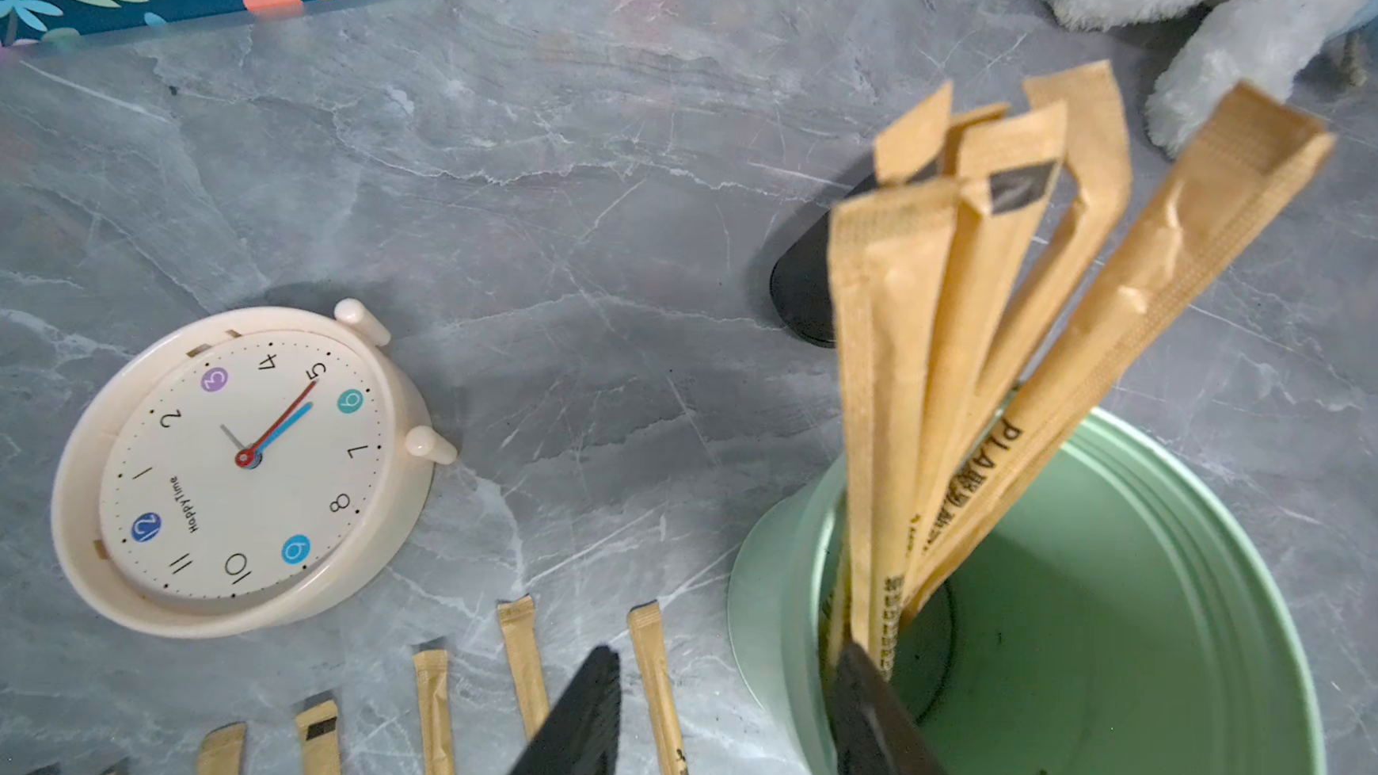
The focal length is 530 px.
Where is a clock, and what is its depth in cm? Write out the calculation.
Position in the image: (250, 456)
Edge pixels: (163, 339), (316, 613)
Size in the image = sqrt((316 - 163)^2 + (613 - 339)^2) = 314 px
Physical size: about 13.0 cm
Depth = focal length * physical size / size in the image = 530 * 13.0 / 314 = 21.9 cm
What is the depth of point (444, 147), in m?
0.313
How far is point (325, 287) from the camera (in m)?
0.278
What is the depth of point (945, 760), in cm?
17.3
